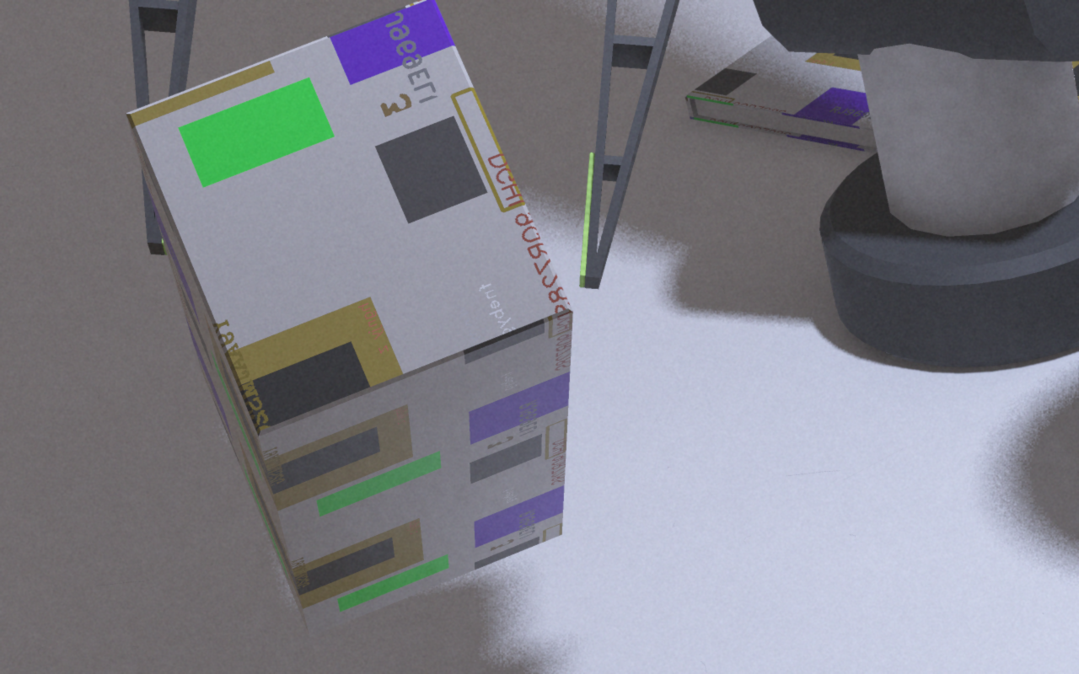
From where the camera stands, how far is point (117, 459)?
1137 millimetres

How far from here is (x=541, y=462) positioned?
0.820 metres

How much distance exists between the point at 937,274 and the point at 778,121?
0.637 feet

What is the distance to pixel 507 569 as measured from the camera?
1025 mm

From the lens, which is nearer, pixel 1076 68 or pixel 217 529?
pixel 217 529

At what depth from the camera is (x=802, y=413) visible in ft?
3.490

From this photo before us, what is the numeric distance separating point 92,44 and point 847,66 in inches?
14.19

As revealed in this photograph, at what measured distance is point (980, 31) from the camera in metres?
1.012

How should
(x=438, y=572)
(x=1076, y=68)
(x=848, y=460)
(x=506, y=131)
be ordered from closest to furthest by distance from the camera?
(x=438, y=572) → (x=848, y=460) → (x=1076, y=68) → (x=506, y=131)

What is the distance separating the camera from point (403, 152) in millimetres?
729

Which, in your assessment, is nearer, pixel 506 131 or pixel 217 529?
pixel 217 529

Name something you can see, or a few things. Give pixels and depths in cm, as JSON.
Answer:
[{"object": "box", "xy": [367, 310], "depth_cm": 71.8}]

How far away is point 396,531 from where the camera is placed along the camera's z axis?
82.5 centimetres

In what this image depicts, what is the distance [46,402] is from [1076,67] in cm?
36.7

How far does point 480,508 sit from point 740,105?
16.83 inches

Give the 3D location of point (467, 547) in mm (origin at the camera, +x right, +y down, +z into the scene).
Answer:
(-18, 52, 867)

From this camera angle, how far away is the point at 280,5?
4.735 ft

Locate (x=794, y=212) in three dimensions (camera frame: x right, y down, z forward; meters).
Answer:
(0.085, -0.042, 1.179)
